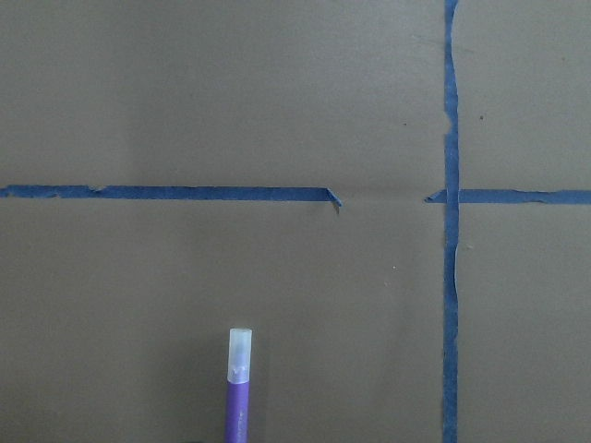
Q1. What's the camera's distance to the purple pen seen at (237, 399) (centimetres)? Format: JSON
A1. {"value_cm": 29.9}

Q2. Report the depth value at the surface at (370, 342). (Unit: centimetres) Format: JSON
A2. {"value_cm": 30.9}

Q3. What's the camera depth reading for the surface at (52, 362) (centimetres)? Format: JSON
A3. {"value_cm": 32.1}

